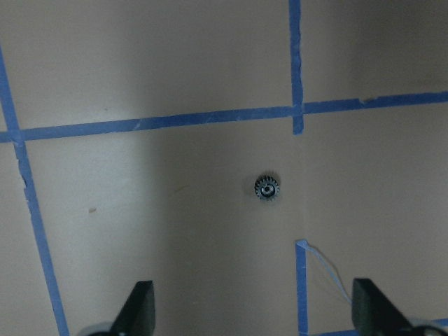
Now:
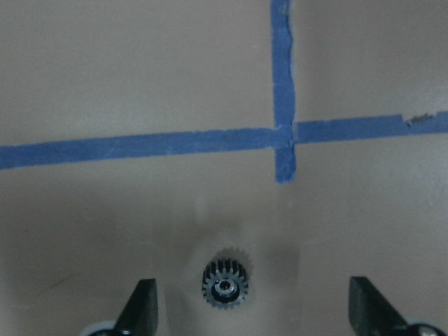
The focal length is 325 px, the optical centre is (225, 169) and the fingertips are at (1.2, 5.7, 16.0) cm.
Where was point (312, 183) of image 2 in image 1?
[312, 135]
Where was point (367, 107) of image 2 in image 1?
[340, 95]
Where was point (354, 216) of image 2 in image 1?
[334, 153]
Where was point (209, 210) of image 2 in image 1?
[258, 149]
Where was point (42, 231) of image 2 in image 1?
[172, 161]
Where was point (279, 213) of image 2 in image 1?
[295, 151]
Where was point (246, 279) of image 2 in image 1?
[278, 185]
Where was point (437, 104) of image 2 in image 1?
[377, 92]
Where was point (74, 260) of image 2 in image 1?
[187, 177]
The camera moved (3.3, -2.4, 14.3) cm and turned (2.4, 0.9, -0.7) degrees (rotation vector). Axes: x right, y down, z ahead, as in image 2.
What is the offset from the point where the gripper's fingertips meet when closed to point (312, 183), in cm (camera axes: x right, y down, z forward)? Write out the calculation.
Match in image 1: (312, 135)
Lens distortion: small
With the camera's turn undone = (312, 135) rotated by (-2.4, -0.9, 0.7) degrees = (307, 150)
Parallax in y = 150 - 183 = -33 px
Pixels from centre = 150 - 169 = -19 px
Depth = (focal length × move down - pixels from centre × move ahead) / parallax = (325 × (-2.4) - (-19) × 14.3) / (-33) = (-780 - (-271.7)) / (-33) = -508.3 / (-33) = 15.4 cm
Right of the camera = (x - centre x) × depth / focal length = (312 - 225) × 15.4 / 325 = 4.1 cm
Down from the camera = (y - centre y) × depth / focal length = (183 - 169) × 15.4 / 325 = 0.7 cm
From the fingertips = (right, down, depth) - fingertips = (4.1, 0.7, 15.4) - (1.2, 5.7, 16.0) = (2.9, -5.0, -0.6) cm
Between the fingers? no
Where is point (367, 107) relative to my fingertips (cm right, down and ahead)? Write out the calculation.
Match in image 1: (340, 95)
Lens distortion: small
With the camera's turn undone = (340, 95) rotated by (-2.4, -0.9, 0.7) degrees = (334, 111)
Parallax in x = 334 - 367 = -33 px
Pixels from centre = 334 - 225 = 109 px
Depth = (focal length × move right - pixels from centre × move ahead) / parallax = (325 × 3.3 - 109 × 14.3) / (-33) = (1072.5 - 1558.7) / (-33) = -486.2 / (-33) = 14.7 cm
Right of the camera = (x - centre x) × depth / focal length = (367 - 225) × 14.7 / 325 = 6.4 cm
Down from the camera = (y - centre y) × depth / focal length = (107 - 169) × 14.7 / 325 = -2.8 cm
From the fingertips = (right, down, depth) - fingertips = (6.4, -2.8, 14.7) - (1.2, 5.7, 16.0) = (5.2, -8.5, -1.3) cm
Between the fingers? no
